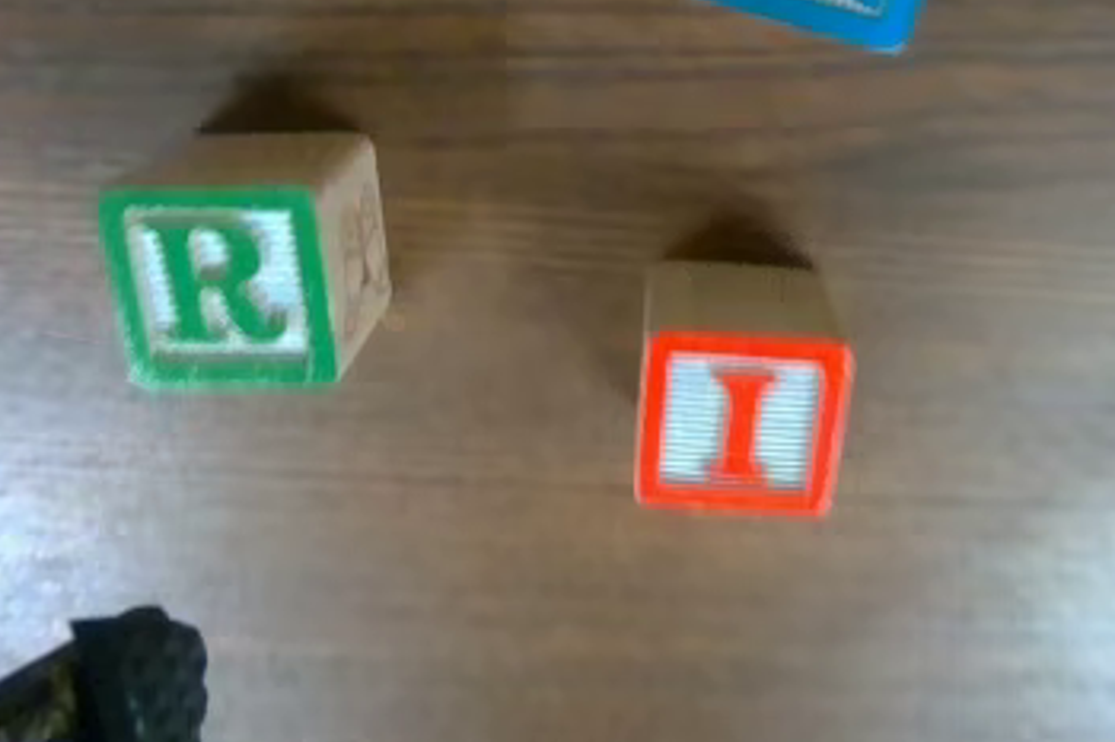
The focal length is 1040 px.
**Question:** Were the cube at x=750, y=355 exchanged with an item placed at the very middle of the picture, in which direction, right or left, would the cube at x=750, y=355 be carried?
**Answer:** left

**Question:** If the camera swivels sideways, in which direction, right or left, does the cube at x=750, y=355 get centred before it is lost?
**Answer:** right

